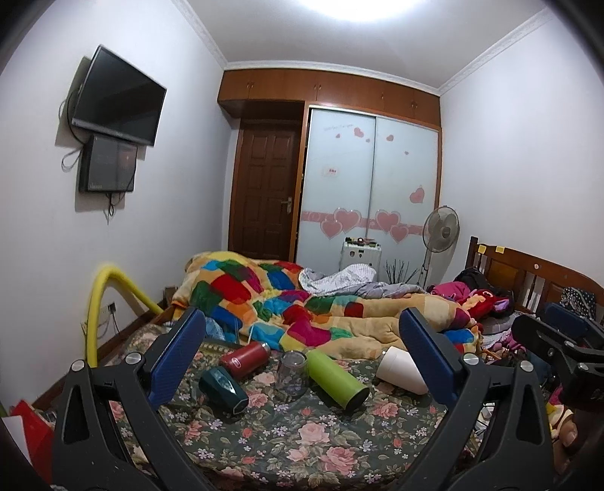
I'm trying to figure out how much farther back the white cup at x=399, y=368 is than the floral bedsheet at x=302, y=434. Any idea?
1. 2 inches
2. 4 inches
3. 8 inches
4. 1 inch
2
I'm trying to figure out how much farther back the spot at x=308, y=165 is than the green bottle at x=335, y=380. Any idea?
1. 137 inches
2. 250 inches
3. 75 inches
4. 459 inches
3
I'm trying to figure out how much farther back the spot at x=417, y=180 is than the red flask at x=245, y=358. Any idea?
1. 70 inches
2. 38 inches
1
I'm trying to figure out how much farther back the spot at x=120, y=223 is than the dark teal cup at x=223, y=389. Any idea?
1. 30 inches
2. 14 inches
1
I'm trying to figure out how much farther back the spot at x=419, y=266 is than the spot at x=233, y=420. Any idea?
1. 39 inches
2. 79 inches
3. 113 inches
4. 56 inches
2
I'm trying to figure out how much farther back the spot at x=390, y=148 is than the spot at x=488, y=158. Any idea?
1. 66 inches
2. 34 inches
2
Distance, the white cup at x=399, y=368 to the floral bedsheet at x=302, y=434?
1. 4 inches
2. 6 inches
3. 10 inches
3
